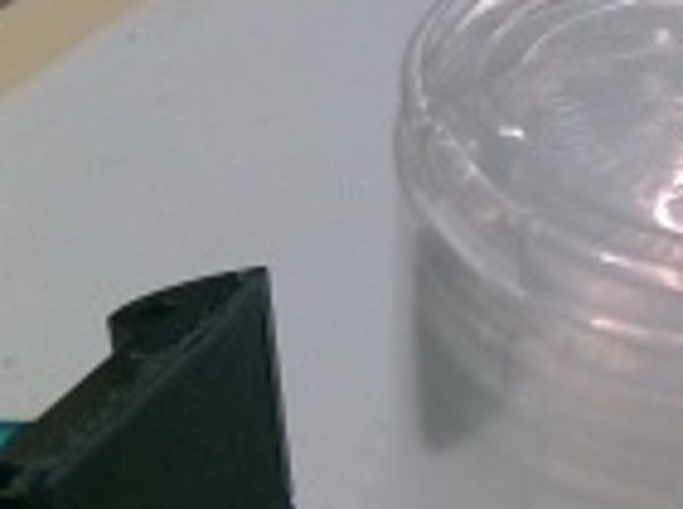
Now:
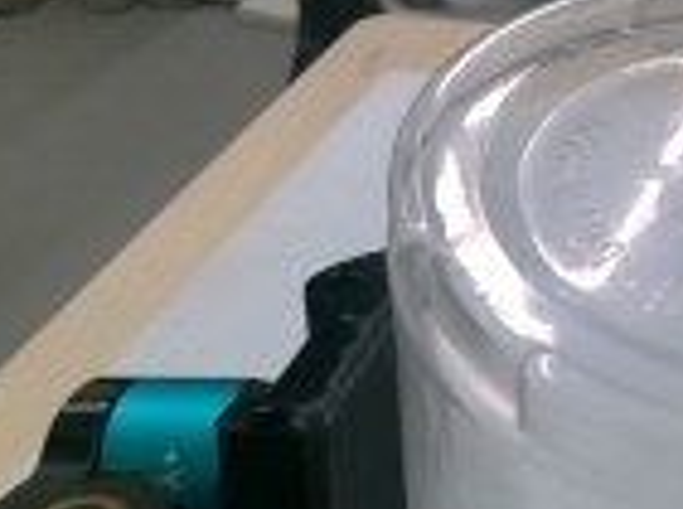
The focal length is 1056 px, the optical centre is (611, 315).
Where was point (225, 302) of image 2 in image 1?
[187, 25]
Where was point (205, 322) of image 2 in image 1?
[161, 41]
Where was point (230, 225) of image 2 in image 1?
out of view
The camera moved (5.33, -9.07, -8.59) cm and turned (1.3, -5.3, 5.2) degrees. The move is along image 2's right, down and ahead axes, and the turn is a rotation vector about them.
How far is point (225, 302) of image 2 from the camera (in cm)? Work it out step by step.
Match in image 1: (187, 25)
Lens distortion: small
Corrected for the turn = (187, 25) rotated by (-1.3, 5.3, -5.2) degrees = (276, 93)
Parallax in y = 93 - 302 = -209 px
Pixels from centre = 93 - 315 = -222 px
Depth = (focal length * move down - pixels from centre * move ahead) / parallax = (1056 * (-9.07) - (-222) * (-8.59)) / (-209) = (-9577.92 - 1906.98) / (-209) = -11484.9 / (-209) = 55.0 cm
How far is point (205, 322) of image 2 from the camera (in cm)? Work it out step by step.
Match in image 1: (161, 41)
Lens distortion: small
Corrected for the turn = (161, 41) rotated by (-1.3, 5.3, -5.2) degrees = (254, 111)
Parallax in y = 111 - 322 = -211 px
Pixels from centre = 111 - 315 = -204 px
Depth = (focal length * move down - pixels from centre * move ahead) / parallax = (1056 * (-9.07) - (-204) * (-8.59)) / (-211) = (-9577.92 - 1752.36) / (-211) = -11330.28 / (-211) = 53.7 cm
